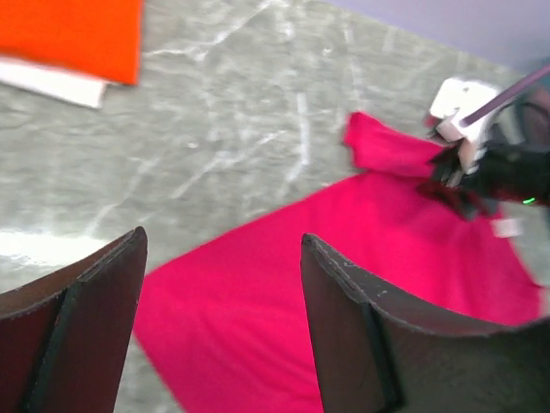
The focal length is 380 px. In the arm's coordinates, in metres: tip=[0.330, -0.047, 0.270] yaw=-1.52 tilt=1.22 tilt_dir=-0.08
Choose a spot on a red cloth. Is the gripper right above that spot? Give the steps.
Red cloth: at (221, 328)
Going straight down, the gripper lands at: (145, 286)
Gap right in the picture ≈ 0.080 m
Gap up in the picture ≈ -0.039 m
Picture right, in the arm's axes = (cos(yaw), sin(yaw)) = (cos(-1.52), sin(-1.52)) = (0.051, -0.999)
Picture up, in the arm's axes = (-sin(yaw), cos(yaw)) = (0.999, 0.051)
Move = gap right × picture right + gap up × picture up = 0.080 × (0.051, -0.999) + (-0.039) × (0.999, 0.051) = (-0.035, -0.082) m
Goal = tip + move = (0.330, -0.047) + (-0.035, -0.082) = (0.295, -0.129) m
Length of the move = √((-0.035)² + (-0.082)²) = 0.089 m
Lined up (within 0.02 m)? 0.089 ≥ 0.02, so no
